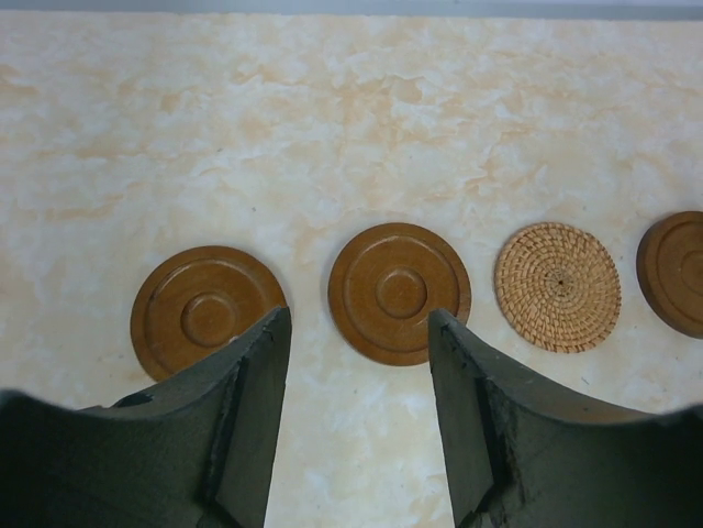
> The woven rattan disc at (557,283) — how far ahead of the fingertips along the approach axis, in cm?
roughly 13.0 cm
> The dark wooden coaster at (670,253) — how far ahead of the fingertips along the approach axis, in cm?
roughly 15.8 cm
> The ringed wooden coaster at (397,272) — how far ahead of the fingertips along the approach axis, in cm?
roughly 12.7 cm
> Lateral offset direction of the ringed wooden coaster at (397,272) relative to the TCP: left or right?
right
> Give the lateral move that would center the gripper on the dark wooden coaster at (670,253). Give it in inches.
right: 10.3 in
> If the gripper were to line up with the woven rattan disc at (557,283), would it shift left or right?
right
